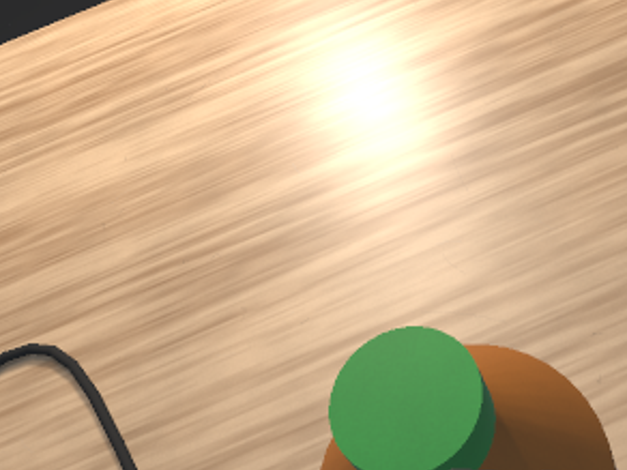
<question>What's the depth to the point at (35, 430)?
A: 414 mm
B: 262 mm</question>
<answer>A</answer>
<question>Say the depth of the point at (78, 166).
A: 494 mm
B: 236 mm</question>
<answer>A</answer>
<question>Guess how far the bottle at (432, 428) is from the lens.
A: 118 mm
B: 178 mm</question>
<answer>B</answer>
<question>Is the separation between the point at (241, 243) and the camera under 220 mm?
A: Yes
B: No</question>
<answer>B</answer>
